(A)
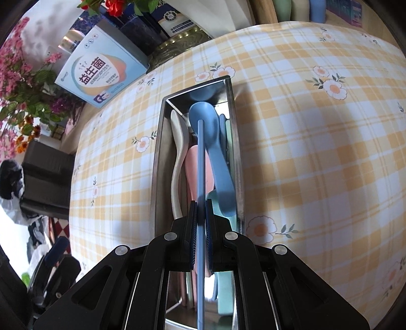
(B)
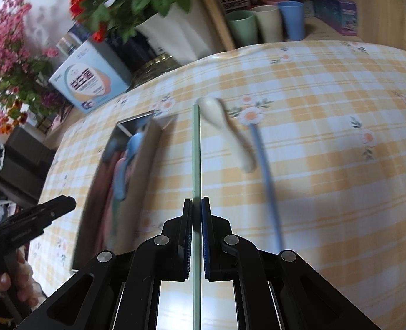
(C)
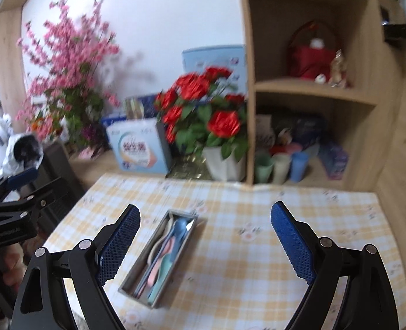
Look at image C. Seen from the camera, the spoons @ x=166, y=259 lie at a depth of 39.5 cm.
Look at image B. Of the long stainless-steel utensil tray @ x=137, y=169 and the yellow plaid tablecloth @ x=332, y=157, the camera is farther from the long stainless-steel utensil tray.
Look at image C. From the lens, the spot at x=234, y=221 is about 50.9 cm away.
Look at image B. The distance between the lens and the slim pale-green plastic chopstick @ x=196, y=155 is 14.7 cm.
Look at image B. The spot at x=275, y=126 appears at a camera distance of 22.8 cm.
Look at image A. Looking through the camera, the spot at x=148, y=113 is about 27.2 cm away.
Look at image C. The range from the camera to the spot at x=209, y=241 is 46.0 cm.
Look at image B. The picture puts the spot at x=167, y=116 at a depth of 32.7 cm.
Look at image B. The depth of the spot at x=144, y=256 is 6.7 cm.
